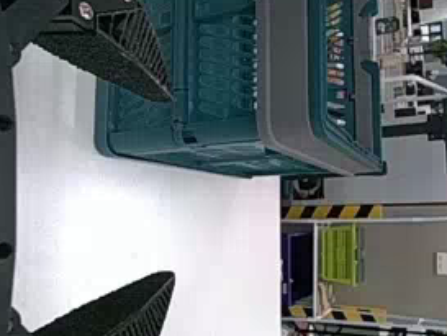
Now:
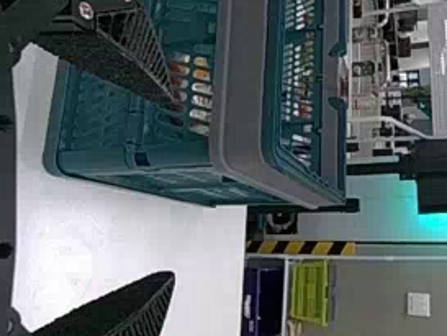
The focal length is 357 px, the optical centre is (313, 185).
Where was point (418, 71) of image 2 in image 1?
[441, 23]
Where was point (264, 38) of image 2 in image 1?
[305, 5]
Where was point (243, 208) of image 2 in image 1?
[276, 179]
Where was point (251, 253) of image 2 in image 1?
[279, 219]
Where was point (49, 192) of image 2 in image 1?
[103, 173]
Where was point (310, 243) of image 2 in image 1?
[337, 207]
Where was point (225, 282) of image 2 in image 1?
[264, 250]
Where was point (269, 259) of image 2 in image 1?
[298, 224]
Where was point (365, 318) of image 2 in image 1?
[395, 278]
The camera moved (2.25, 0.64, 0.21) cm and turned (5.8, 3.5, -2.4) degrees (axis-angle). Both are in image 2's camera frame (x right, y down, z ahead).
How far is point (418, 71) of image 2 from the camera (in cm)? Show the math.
In image 1: (441, 23)
Lens distortion: small
Corrected for the turn = (441, 23) rotated by (-5.8, -3.5, 2.4) degrees = (418, 72)
Parallax in y = 72 − 71 = 1 px, too small to triangulate
Depth by eye ≈ 769.1 cm
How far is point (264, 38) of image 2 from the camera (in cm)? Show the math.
In image 1: (305, 5)
Lens distortion: small
Corrected for the turn = (305, 5) rotated by (-5.8, -3.5, 2.4) degrees = (290, 47)
Parallax in x = 290 − 264 = 26 px
Pixels from centre = 290 − 313 = -23 px
Depth = (focal length × move right − pixels from centre × move ahead) / parallax = (357 × 2.25 − (-23) × 0.21) / 26 = (803.25 − (-4.83)) / 26 = 808.08 / 26 = 31.1 cm
